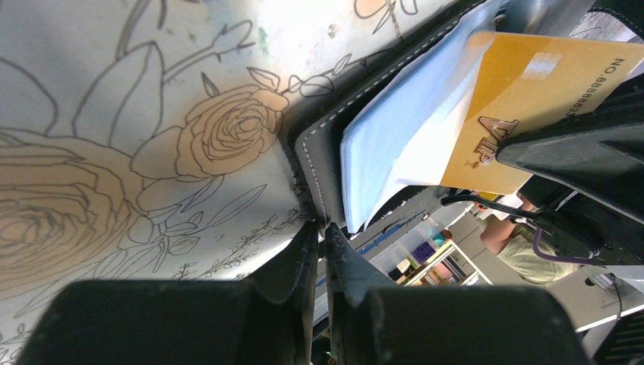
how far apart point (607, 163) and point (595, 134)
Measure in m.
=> Best guess: 0.019 m.
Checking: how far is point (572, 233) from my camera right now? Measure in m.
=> The camera is 0.301 m from point (572, 233).
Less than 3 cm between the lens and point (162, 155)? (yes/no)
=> No
